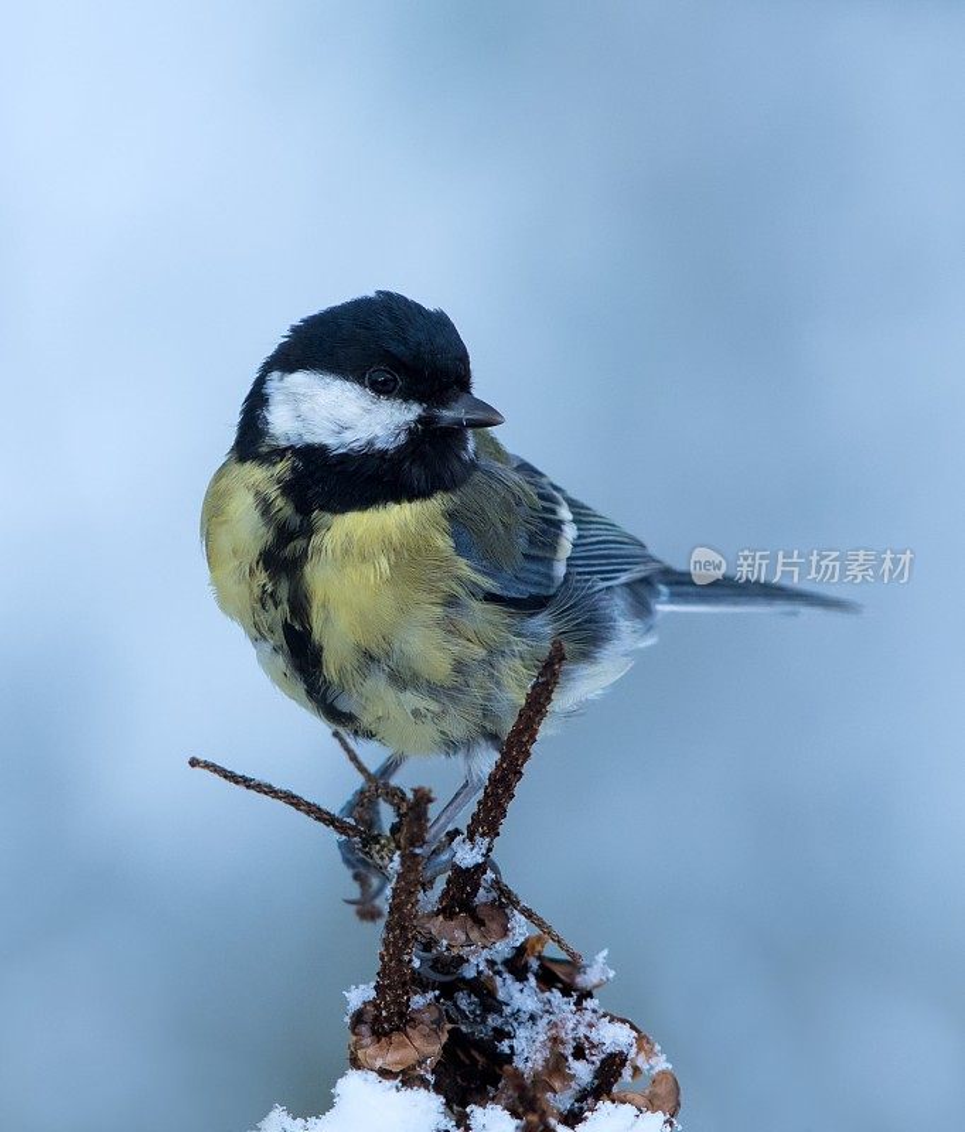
How wide does the bird @ 422,545 measure? Reply in plain English.

The real-world width of the bird @ 422,545 is close to 5.3 cm.

Find the distance between the bird @ 422,545 and the camera. Reply in plain English.

As far as I can tell, the bird @ 422,545 is 22.2 cm from the camera.

